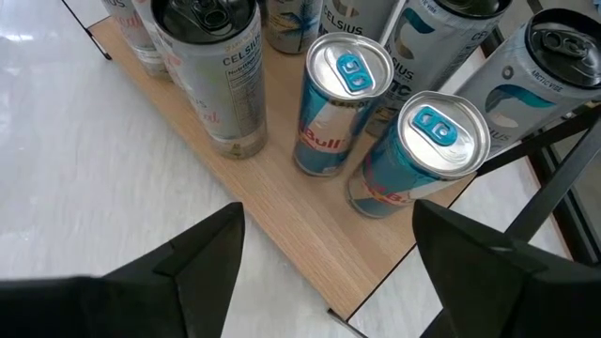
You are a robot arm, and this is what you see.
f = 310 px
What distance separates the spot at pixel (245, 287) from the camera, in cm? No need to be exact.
around 29cm
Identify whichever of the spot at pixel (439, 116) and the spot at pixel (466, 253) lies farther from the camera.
the spot at pixel (439, 116)
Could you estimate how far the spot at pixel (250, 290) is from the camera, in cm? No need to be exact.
around 29cm
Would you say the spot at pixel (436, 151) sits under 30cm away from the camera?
yep
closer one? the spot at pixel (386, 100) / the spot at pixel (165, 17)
the spot at pixel (165, 17)
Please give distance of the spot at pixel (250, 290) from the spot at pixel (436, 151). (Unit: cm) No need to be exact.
around 22cm
